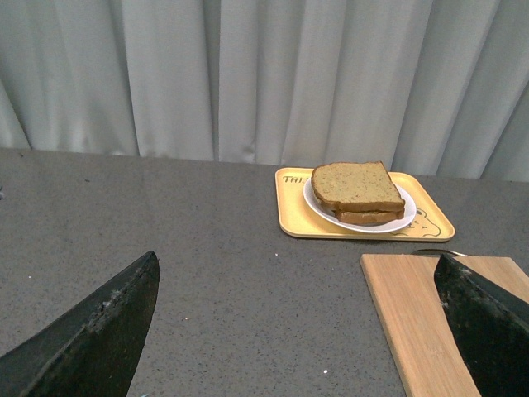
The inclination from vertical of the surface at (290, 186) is 89°.
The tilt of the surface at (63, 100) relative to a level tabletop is 87°.
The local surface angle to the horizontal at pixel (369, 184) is 11°.
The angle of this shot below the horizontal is 31°.
